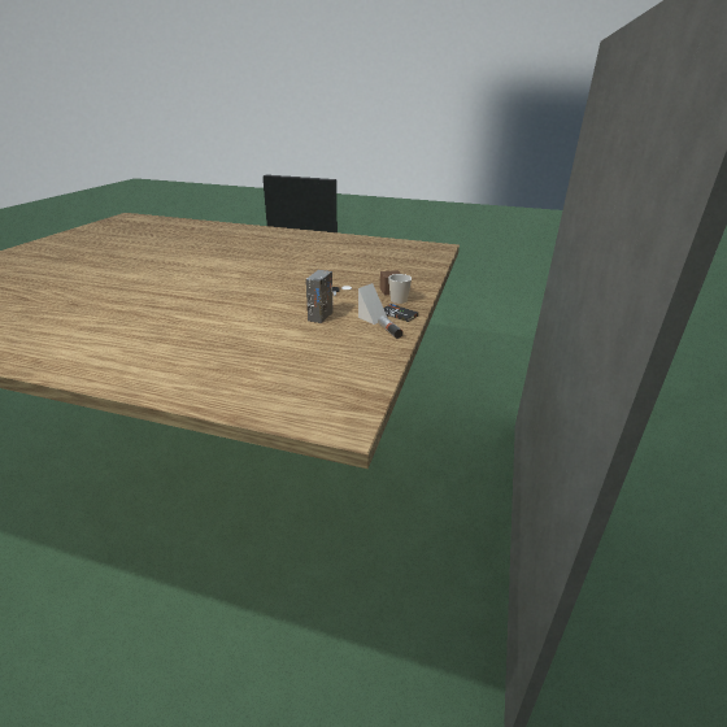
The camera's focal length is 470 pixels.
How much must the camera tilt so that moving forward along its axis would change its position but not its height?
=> around 30 degrees
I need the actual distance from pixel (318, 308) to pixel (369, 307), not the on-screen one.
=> around 4.2 inches
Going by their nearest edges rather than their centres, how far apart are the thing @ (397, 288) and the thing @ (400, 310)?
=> around 1.0 inches
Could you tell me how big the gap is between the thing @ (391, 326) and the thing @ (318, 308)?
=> around 4.5 inches
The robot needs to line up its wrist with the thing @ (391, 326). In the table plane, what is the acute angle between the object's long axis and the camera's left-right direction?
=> around 64 degrees
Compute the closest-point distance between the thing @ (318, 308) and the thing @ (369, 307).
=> around 2.4 inches
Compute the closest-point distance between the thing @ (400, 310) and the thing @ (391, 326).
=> around 1.4 inches
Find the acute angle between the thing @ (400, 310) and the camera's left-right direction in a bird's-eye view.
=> around 39 degrees
